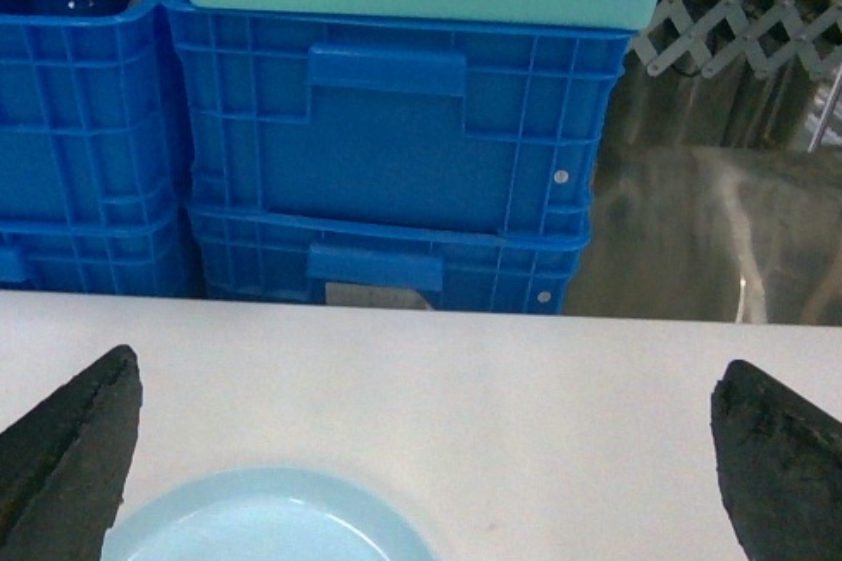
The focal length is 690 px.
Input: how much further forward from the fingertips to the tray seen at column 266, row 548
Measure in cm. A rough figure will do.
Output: About 14 cm, forward only.
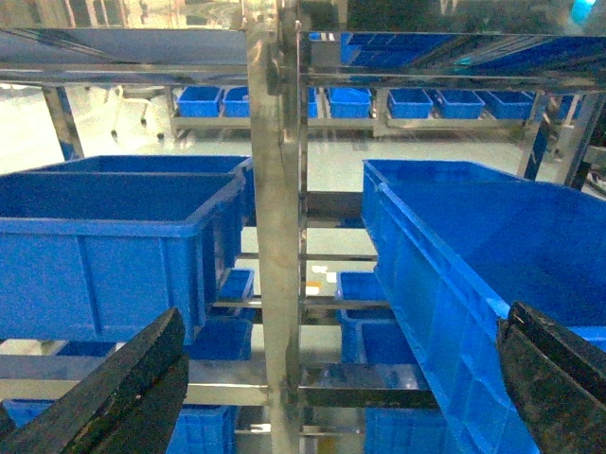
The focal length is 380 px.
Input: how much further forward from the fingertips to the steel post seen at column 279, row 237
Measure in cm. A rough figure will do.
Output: About 22 cm, forward only.
